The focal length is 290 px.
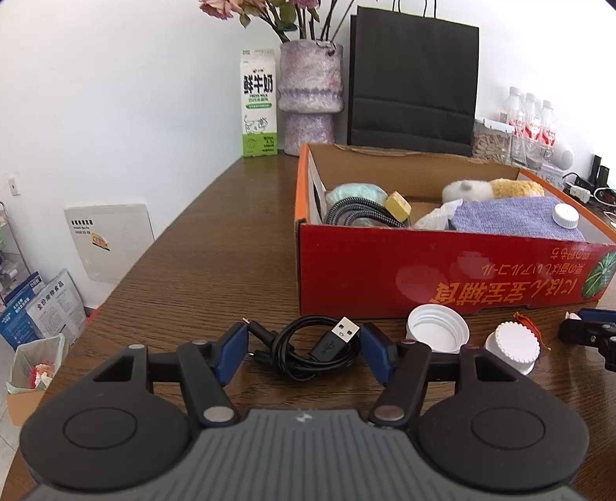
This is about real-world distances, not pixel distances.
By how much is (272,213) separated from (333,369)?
0.230 m

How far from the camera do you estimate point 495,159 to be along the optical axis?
1.728 feet

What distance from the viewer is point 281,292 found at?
219 mm

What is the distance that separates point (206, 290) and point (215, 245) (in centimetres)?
7.2

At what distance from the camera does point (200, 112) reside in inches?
24.82

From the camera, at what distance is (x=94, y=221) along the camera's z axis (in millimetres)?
816

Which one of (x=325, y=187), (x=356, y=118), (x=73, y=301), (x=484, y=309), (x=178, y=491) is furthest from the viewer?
(x=73, y=301)

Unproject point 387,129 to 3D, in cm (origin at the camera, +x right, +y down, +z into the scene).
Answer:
(15.5, -23.7, 52.1)

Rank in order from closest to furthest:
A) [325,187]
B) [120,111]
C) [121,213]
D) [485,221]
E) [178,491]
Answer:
[178,491] < [485,221] < [325,187] < [120,111] < [121,213]

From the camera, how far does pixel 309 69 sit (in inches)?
18.31

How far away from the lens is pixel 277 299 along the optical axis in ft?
0.695

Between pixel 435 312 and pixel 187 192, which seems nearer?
pixel 435 312

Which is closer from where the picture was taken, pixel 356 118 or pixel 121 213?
pixel 356 118

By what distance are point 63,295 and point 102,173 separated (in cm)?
64.4

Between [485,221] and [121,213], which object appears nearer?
[485,221]

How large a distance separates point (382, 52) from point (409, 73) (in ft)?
0.216

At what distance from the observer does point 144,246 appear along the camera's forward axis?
0.854 metres

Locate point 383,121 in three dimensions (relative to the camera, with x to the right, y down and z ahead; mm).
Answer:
(146, -251, 515)

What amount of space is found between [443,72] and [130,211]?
0.917 metres

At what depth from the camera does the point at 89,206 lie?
78.8 centimetres

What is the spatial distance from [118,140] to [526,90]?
1127 mm

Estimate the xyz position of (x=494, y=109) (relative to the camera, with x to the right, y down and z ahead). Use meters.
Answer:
(0.462, -0.351, 0.553)

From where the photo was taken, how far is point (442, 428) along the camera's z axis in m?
0.050
